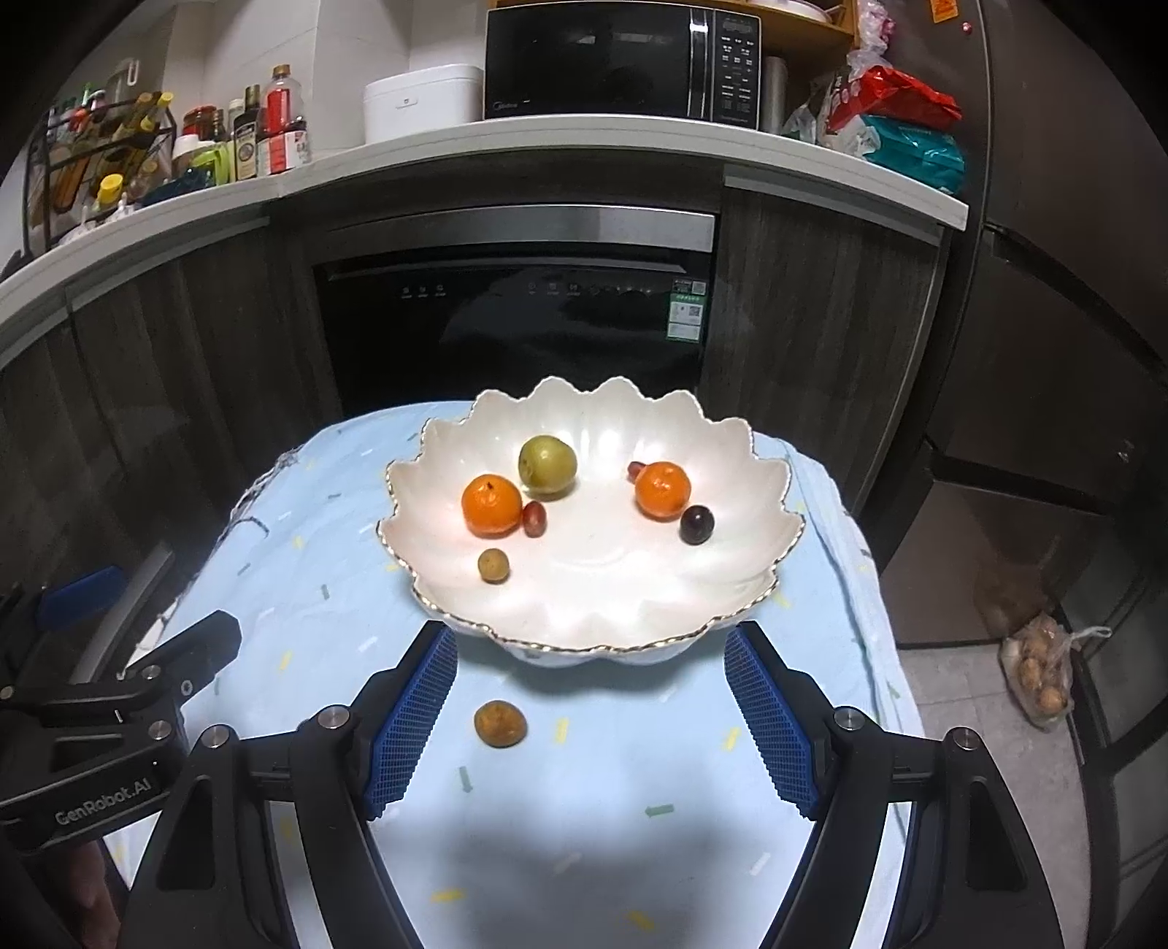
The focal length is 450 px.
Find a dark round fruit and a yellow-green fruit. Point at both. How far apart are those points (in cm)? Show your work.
Dark round fruit: pixel (695, 528), depth ≈ 32.3 cm
Yellow-green fruit: pixel (545, 459), depth ≈ 34.6 cm
Offset in the image plane ≈ 12.2 cm
Depth offset = 34.6 - 32.3 = 2.3 cm
Distance = sqrt(offset in the image plane^2 + depth offset^2) = sqrt(12.2^2 + 2.3^2) = 12.4 cm
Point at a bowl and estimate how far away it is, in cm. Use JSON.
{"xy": [610, 585], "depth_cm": 30.3}
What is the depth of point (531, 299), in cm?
55.2
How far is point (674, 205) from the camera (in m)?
0.450
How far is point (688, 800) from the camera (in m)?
0.193
